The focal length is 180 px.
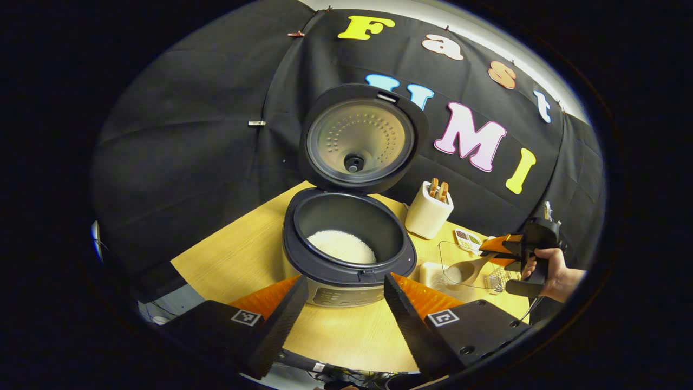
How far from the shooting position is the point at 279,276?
0.996 ft

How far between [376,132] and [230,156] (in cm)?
71.3

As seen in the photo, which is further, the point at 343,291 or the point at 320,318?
the point at 320,318

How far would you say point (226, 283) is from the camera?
240 millimetres

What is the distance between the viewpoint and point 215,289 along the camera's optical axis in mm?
214

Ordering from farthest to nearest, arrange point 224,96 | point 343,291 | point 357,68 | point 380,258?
point 357,68, point 224,96, point 380,258, point 343,291

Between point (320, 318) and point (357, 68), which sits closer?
point (320, 318)

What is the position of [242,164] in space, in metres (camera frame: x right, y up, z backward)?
(-0.530, 0.198, -0.763)

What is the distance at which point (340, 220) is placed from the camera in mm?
393

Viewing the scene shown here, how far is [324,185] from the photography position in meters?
0.361

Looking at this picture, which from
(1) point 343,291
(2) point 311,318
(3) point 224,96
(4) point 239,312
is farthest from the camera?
(3) point 224,96

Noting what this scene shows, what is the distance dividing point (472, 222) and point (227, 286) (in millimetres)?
1067

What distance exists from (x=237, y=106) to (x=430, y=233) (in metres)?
0.992

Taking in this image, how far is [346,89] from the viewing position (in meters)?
0.210

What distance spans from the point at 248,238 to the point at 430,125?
841 millimetres

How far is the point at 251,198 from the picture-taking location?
0.910 metres

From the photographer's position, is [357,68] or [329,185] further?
[357,68]

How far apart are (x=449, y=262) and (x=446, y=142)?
0.585m

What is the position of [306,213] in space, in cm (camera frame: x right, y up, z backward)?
(-7.4, -3.2, -31.8)

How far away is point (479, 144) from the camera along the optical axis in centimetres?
60.9

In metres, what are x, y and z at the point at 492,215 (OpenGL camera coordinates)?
(0.826, -0.105, -0.704)

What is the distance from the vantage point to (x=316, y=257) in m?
0.215

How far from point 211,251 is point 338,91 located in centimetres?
44.1
